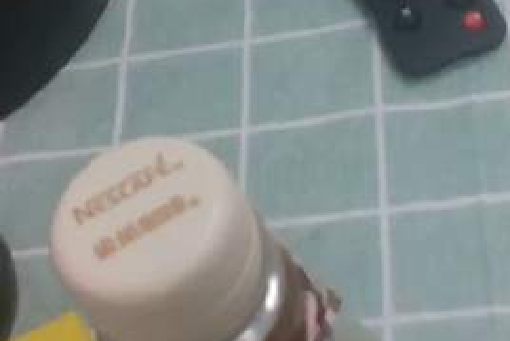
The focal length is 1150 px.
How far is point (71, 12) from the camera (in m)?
0.457
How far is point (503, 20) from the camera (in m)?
0.413
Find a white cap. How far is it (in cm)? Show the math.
Location: (155, 227)
Opposite edges: (77, 301), (245, 200)
Span in pixels = √((245 - 77)² + (301 - 200)²) = 196 px
True span ≈ 3.2 cm
Depth = focal length × true span / span in pixels = 1150 × 3.2 / 196 = 18.8 cm
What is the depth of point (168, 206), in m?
0.192
